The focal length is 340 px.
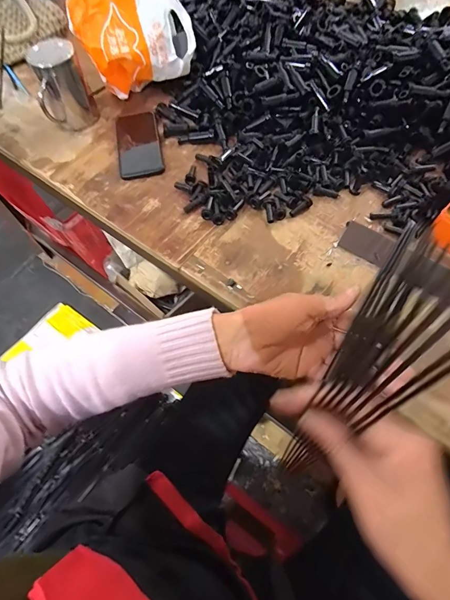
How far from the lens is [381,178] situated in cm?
52.8

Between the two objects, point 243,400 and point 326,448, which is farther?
point 243,400

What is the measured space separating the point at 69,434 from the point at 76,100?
88.1 centimetres

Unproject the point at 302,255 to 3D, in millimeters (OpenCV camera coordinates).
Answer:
(109, -63, 485)

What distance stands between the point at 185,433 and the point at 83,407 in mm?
216

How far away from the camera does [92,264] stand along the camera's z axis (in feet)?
3.871

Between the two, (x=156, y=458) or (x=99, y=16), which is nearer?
(x=156, y=458)

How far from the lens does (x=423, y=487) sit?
21.4 cm

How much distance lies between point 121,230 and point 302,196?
283mm

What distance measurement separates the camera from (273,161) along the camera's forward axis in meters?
0.549

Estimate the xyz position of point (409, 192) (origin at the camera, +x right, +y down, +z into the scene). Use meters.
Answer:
(0.272, -0.159, 0.507)

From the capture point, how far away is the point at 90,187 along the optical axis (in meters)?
0.559

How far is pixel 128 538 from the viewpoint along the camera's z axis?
0.427 m

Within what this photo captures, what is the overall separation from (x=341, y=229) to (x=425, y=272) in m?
0.124

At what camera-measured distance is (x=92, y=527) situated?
439 millimetres

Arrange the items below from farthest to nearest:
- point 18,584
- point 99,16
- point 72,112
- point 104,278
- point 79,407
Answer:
point 104,278 → point 72,112 → point 99,16 → point 79,407 → point 18,584

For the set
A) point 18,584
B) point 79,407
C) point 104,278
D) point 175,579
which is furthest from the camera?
point 104,278

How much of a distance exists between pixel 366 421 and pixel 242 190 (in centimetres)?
38.9

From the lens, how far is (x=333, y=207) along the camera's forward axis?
51.5 centimetres

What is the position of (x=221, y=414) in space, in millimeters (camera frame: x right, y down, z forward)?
(-6, 166, 507)

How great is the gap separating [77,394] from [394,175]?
0.530 m

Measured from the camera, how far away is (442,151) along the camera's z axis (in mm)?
535

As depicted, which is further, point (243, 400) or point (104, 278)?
point (104, 278)
